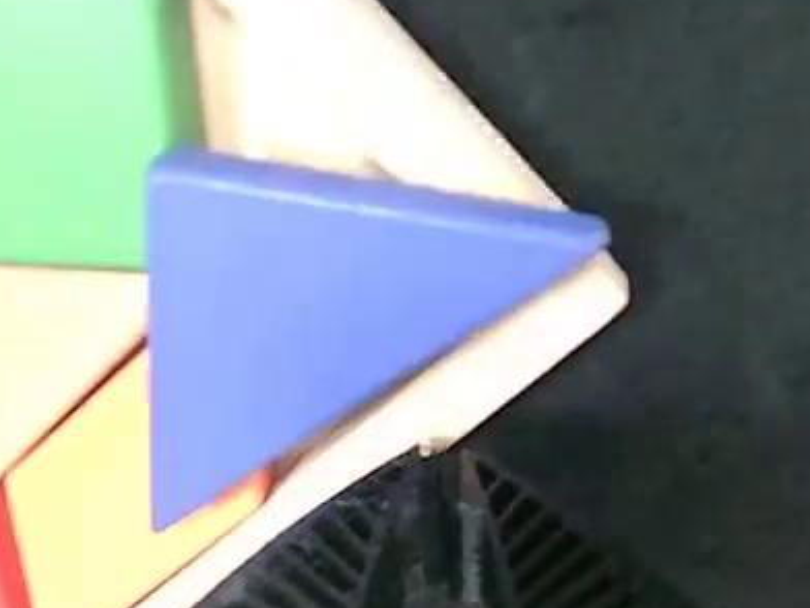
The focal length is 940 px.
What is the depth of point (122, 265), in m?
0.114
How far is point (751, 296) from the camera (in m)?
0.120
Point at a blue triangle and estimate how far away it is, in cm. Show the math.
Position in the image: (308, 288)
Opposite edges: (245, 160), (388, 388)
Span in the image = sqrt((388 - 245)^2 + (388 - 160)^2) = 269 px
Real span ≈ 3.2 cm
Depth = focal length * real span / span in the image = 940 * 3.2 / 269 = 11.2 cm
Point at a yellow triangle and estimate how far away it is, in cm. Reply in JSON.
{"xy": [27, 338], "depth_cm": 12.2}
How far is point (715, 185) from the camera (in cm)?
11.3
